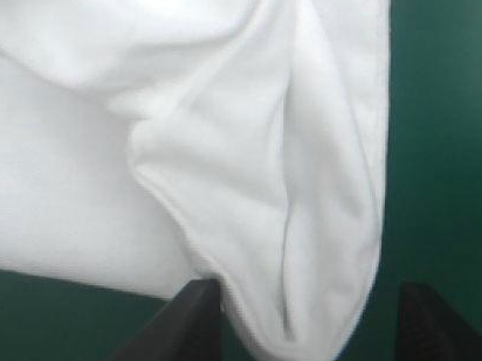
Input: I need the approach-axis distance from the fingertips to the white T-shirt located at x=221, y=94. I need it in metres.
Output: Depth-wise, along the approach, the white T-shirt located at x=221, y=94 lies in front of the fingers by 0.012m.
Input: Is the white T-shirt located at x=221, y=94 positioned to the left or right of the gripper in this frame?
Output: For alignment with the white T-shirt located at x=221, y=94, the direction of travel is left.
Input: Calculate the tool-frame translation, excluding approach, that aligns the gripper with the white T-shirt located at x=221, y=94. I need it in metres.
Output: The sideways and vertical offset from the gripper's axis to the white T-shirt located at x=221, y=94 is 0.018m left and 0.047m up.
